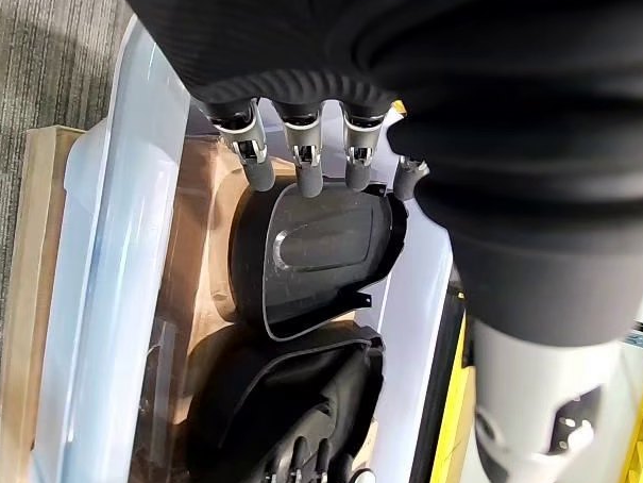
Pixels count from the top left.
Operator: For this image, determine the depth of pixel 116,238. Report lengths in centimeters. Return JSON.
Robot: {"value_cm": 11.8}
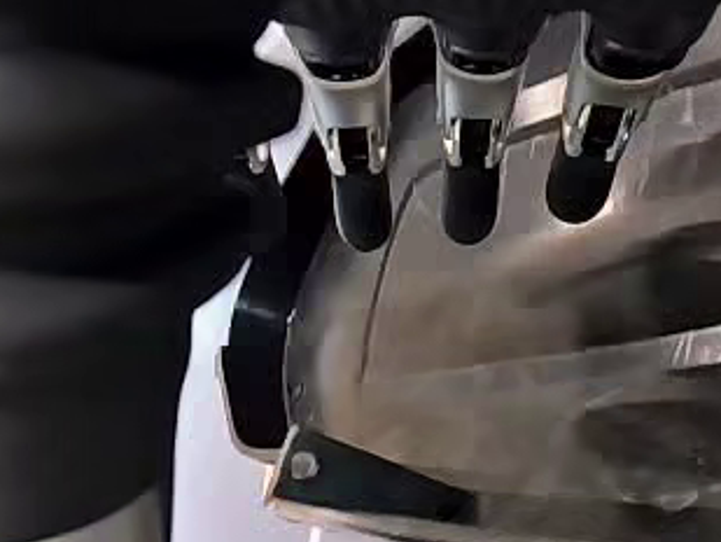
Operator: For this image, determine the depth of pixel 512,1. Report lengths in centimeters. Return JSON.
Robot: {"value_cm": 8.0}
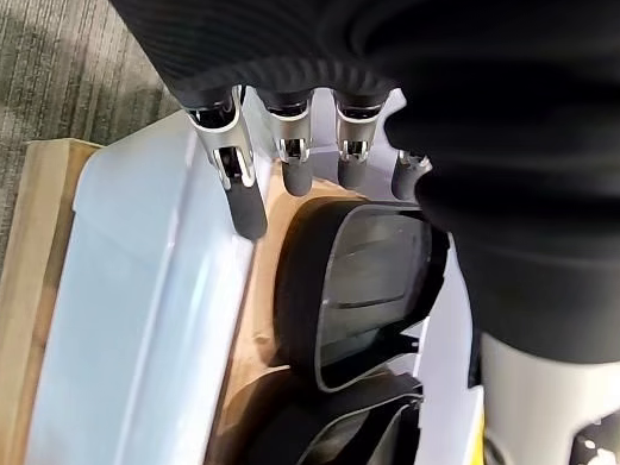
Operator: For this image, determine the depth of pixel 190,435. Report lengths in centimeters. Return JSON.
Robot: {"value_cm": 12.0}
